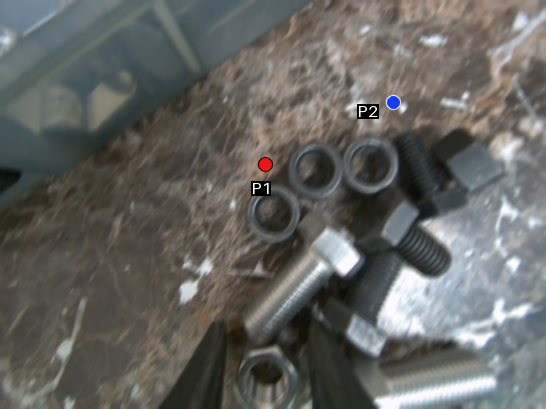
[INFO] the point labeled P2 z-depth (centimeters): 10
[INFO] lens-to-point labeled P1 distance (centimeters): 10
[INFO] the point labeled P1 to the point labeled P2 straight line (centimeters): 6
